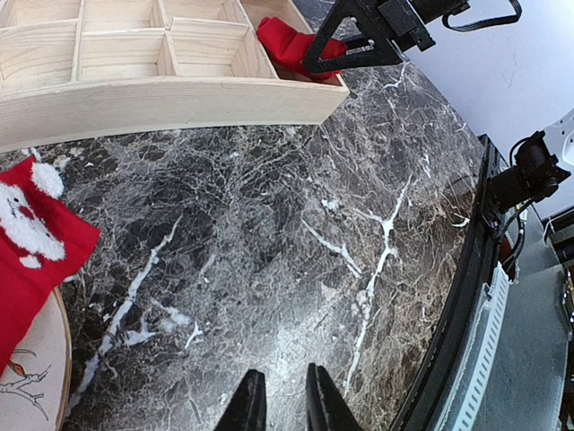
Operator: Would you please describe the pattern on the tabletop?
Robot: It has a dark marble pattern with irregular white veins.
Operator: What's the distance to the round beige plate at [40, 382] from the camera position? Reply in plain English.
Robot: The round beige plate at [40, 382] sits about 114mm away.
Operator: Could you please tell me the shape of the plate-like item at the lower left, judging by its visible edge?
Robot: Its visible edge is curved, so it looks round.
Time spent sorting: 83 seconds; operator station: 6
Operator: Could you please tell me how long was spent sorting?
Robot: 83 seconds
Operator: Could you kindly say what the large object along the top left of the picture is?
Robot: A wooden tray with compartments
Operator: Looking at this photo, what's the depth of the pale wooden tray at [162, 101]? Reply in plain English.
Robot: That's 194mm.
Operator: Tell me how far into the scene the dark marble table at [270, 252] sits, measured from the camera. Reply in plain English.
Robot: It's roughly 226mm from the lens.
